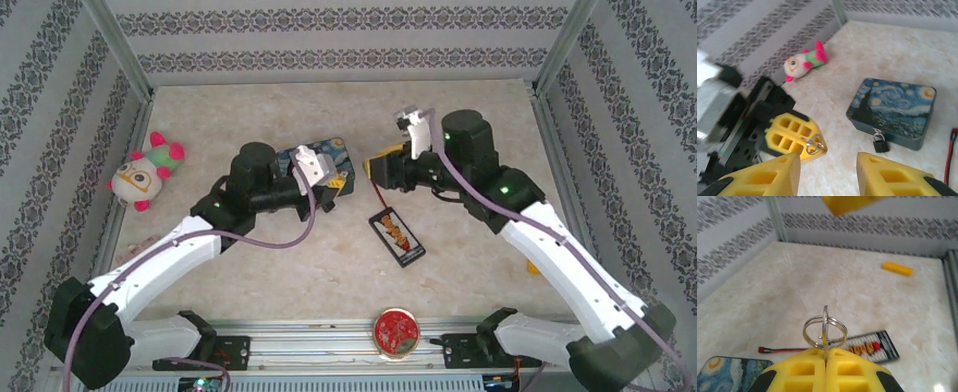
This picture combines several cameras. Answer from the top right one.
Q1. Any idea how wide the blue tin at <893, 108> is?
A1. 17.8 centimeters.

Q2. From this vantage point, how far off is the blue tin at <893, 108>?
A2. 35.6 centimeters.

